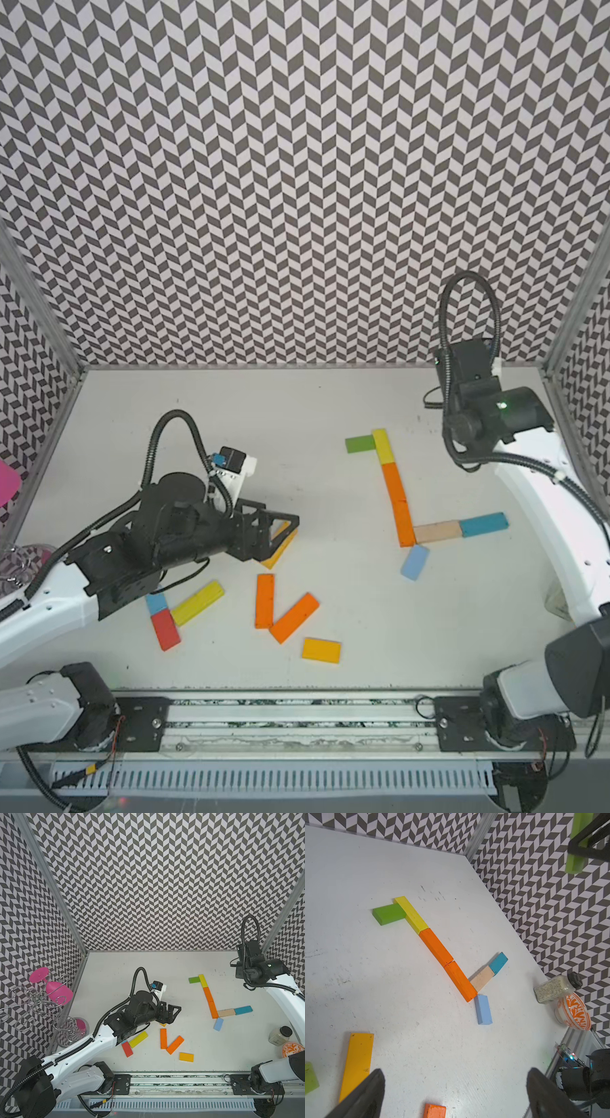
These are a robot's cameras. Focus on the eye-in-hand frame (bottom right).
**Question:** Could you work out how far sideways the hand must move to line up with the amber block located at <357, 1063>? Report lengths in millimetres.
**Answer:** Something like 116mm left.

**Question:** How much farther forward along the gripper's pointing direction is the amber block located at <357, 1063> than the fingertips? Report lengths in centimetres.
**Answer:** About 8.6cm along the axis.

